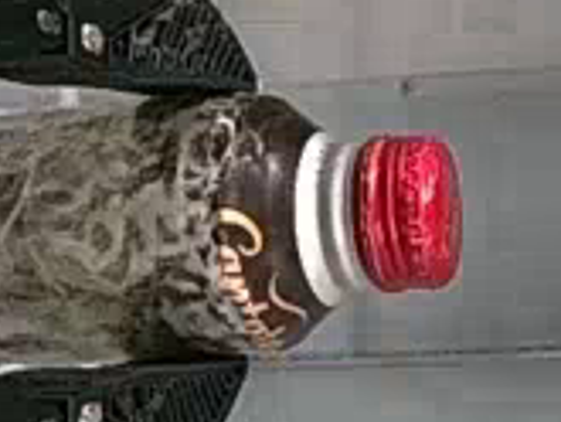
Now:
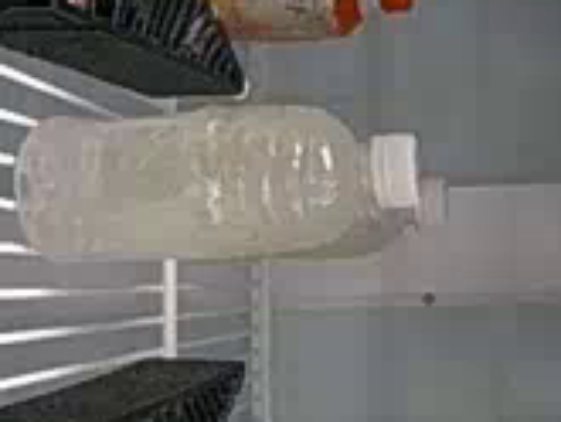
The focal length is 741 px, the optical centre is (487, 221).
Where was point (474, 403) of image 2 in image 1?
hidden
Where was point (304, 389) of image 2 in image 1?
hidden
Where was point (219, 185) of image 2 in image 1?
out of view
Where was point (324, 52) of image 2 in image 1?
out of view
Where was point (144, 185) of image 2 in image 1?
out of view
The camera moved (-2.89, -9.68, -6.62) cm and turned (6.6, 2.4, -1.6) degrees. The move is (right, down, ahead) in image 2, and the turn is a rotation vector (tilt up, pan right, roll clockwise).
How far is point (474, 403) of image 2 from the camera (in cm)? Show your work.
Match in image 1: hidden, so can't triangulate
Depth by eye ≈ 57.3 cm
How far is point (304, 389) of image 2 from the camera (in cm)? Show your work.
Match in image 1: hidden, so can't triangulate
Depth by eye ≈ 57.6 cm
